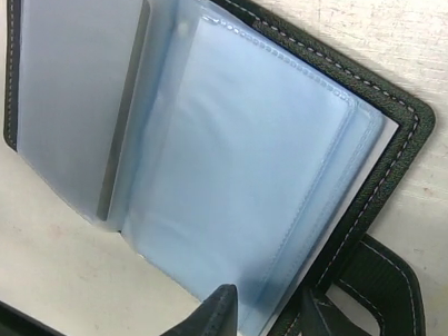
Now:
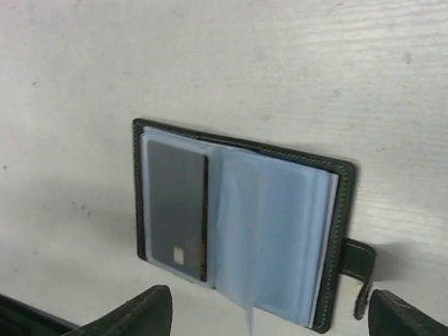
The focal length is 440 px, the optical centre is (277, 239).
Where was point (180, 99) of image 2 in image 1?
out of view
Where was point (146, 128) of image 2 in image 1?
out of view
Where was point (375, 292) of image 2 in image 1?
on the gripper
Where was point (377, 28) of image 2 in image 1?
out of view
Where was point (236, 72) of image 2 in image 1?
out of view
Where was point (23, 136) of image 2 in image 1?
out of view
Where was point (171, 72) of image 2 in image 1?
out of view
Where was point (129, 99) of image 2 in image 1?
out of view
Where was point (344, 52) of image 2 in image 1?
out of view
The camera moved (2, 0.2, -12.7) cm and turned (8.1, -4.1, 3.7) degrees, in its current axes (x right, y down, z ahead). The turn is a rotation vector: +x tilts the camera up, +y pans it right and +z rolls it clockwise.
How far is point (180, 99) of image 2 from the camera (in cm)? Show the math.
In image 1: out of view, so can't triangulate
Estimated depth ~ 27.0 cm
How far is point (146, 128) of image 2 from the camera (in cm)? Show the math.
In image 1: out of view, so can't triangulate
Estimated depth ~ 28.2 cm
